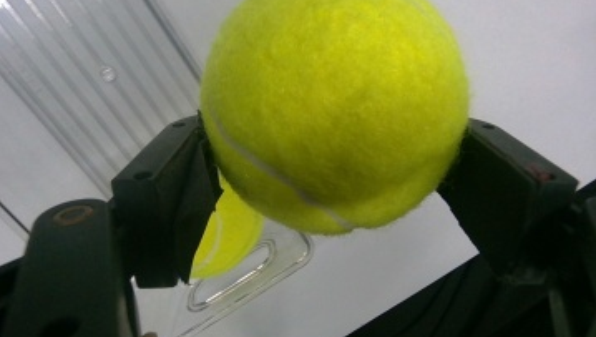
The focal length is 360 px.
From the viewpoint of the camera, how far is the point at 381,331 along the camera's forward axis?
354mm

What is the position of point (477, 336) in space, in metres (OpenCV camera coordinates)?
(0.184, 0.172, 0.362)

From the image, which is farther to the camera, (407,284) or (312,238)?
(407,284)

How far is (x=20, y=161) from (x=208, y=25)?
0.133m

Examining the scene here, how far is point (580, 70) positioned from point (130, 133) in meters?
0.321

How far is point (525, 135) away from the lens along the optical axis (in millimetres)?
268

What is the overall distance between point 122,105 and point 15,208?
8.8 cm

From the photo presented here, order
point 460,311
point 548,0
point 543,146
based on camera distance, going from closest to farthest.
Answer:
1. point 548,0
2. point 543,146
3. point 460,311

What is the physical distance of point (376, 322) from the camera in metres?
0.349

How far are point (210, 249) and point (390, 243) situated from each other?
0.150 metres

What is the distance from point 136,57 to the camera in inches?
8.14

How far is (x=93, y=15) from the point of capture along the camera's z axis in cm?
19.8

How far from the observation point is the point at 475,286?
1.168 feet

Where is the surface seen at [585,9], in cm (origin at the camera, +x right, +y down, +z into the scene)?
(20.7, -11.5, 24.7)

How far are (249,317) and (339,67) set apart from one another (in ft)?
0.807

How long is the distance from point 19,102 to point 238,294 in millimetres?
178

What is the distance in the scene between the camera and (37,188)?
217mm

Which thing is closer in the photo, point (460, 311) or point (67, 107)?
point (67, 107)

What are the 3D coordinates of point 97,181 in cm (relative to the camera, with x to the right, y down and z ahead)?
(-12.1, 0.8, 22.2)

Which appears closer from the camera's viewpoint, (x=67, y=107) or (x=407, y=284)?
(x=67, y=107)

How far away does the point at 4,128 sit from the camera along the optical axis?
0.675 feet

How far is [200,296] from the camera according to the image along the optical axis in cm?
25.5

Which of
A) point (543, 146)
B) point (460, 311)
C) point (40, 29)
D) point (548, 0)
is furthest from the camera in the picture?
point (460, 311)
